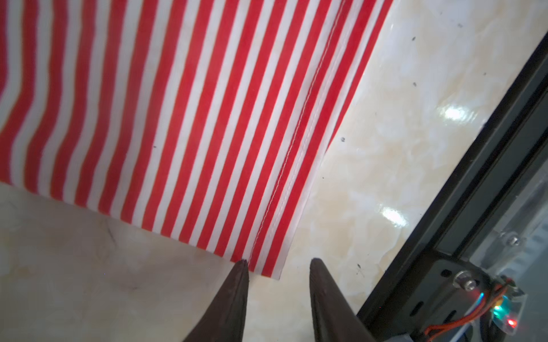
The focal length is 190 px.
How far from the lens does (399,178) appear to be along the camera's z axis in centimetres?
12.4

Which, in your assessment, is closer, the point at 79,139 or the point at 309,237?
the point at 79,139

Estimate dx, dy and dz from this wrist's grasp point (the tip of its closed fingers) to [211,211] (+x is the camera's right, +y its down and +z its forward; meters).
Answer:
(-0.035, -0.027, 0.012)

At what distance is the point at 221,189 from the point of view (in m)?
0.104

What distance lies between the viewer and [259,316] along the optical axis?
140 millimetres

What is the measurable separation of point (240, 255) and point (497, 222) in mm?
195

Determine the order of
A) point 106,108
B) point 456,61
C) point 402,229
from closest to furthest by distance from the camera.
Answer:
point 106,108
point 456,61
point 402,229

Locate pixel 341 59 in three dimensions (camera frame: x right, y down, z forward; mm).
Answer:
(33, -50, 96)

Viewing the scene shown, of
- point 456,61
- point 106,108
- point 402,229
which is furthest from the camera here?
point 402,229

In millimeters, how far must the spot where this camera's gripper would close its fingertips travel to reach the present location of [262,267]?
29

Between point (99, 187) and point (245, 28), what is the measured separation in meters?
0.101

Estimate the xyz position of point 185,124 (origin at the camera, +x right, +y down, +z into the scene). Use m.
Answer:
(-0.044, -0.019, 0.093)

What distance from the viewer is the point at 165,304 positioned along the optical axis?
0.123 meters

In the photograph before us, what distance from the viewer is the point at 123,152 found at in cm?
9.2

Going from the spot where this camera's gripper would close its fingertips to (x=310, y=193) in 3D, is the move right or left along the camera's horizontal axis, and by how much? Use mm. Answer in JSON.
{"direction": "right", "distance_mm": 22}

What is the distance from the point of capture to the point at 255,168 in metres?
0.104

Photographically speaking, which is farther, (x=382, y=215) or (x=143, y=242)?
(x=382, y=215)

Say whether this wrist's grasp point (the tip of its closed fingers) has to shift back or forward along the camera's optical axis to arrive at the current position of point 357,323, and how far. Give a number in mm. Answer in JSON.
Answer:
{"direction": "back", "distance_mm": 35}

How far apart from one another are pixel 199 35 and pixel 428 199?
0.166 meters

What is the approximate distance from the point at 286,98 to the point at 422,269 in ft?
0.535

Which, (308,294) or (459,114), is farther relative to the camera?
(308,294)

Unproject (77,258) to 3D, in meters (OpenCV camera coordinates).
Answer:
(-0.109, 0.047, 0.105)

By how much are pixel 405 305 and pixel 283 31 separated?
0.662 feet

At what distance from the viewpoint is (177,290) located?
0.122 meters

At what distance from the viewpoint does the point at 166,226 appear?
0.105 meters

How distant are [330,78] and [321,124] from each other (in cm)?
2.2

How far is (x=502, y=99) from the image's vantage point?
0.389 ft
